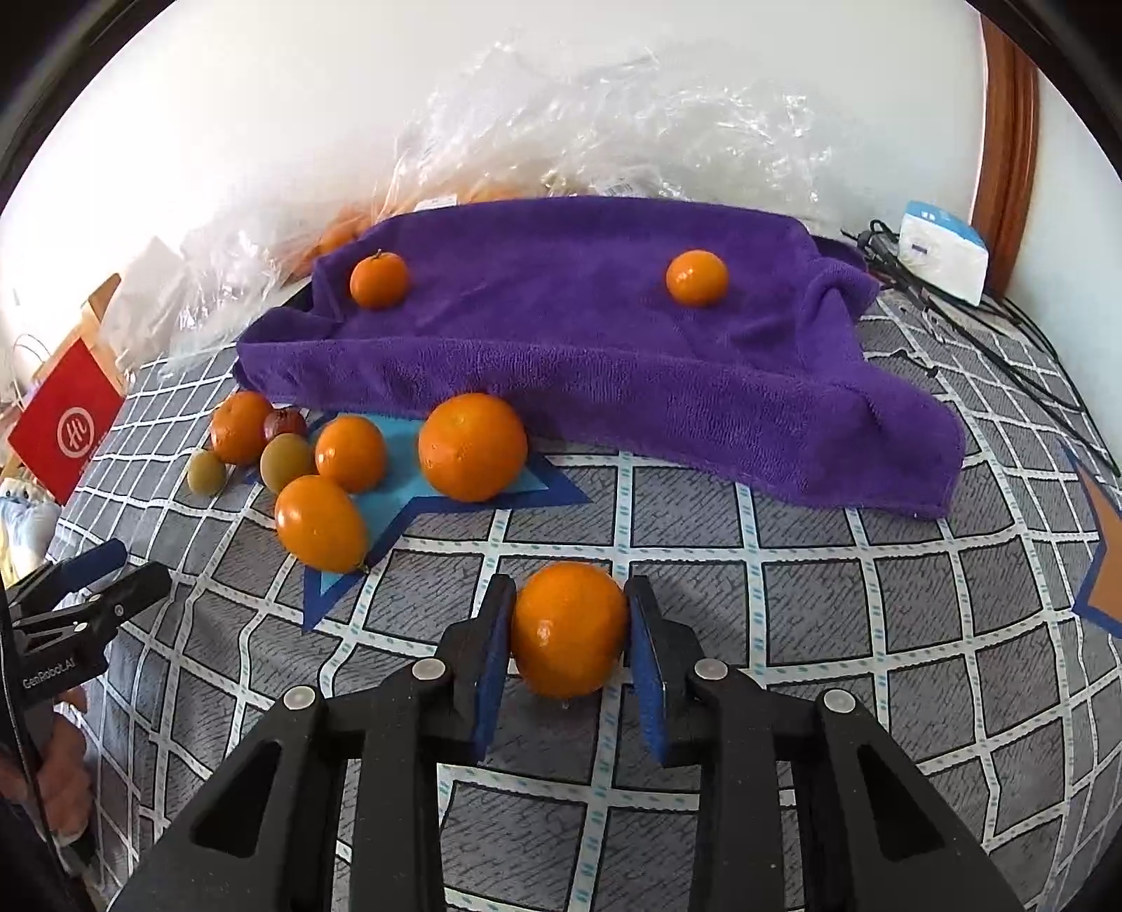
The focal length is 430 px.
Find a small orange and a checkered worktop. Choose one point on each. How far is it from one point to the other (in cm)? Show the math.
Small orange: pixel (569, 632), depth ≈ 9.5 cm
Checkered worktop: pixel (877, 618), depth ≈ 10.6 cm
Gap across the image ≈ 9.8 cm
Depth gap = 10.6 - 9.5 = 1.1 cm
Straight-line distance = √(gap across the image² + depth gap²) = √(9.8² + 1.1²) = 9.9 cm
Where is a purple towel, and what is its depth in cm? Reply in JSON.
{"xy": [597, 351], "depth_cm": 14.1}
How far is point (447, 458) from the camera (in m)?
0.138
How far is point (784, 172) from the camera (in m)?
0.274
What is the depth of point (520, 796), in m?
0.090
